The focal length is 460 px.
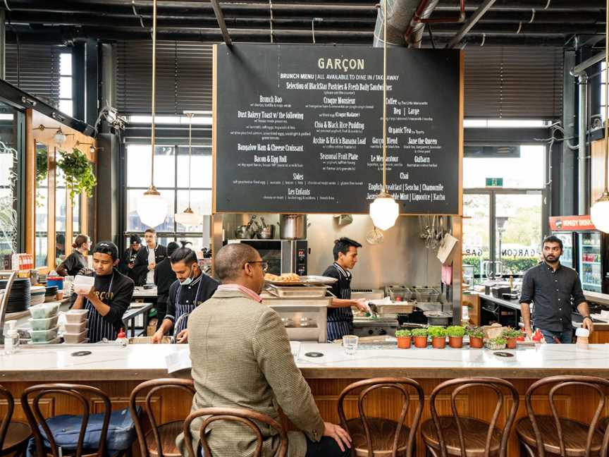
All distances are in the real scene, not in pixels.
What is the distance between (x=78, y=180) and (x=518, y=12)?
6.34 m

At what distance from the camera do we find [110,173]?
26.3ft

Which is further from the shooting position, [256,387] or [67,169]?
[67,169]

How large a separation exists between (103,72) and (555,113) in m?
7.83

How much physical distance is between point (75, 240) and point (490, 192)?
7192 millimetres

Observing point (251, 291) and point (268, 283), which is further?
point (268, 283)

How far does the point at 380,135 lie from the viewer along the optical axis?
370 centimetres

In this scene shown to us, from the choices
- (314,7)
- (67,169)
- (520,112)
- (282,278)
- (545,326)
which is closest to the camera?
(282,278)

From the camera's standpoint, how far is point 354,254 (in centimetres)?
406

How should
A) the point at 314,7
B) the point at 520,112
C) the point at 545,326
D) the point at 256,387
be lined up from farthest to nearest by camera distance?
1. the point at 520,112
2. the point at 314,7
3. the point at 545,326
4. the point at 256,387

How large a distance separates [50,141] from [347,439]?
6213mm

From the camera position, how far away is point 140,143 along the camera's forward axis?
8.62m

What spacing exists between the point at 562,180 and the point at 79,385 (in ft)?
27.7

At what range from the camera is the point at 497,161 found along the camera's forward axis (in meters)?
8.62

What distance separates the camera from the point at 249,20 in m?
5.64

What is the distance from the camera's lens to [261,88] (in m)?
3.64

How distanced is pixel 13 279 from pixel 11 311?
0.37m

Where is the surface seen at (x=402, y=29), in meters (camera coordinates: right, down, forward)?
(0.81, -1.64, 3.78)

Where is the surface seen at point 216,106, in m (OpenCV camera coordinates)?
(-0.69, -0.96, 3.60)

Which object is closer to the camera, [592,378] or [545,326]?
[592,378]

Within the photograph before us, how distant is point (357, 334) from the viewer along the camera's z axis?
4.55 m

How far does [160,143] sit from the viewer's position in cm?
868

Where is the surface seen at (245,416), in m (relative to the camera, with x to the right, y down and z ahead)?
(-0.24, 0.75, 1.83)
